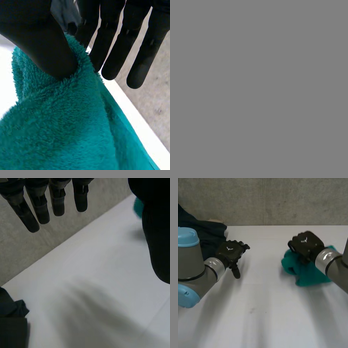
The surface at (160,52) appears at a camera distance of 55.4 cm.
The surface at (160,102) appears at a camera distance of 55.4 cm.
The surface at (151,115) appears at a camera distance of 57.8 cm.
The surface at (127,97) appears at a camera distance of 64.2 cm.
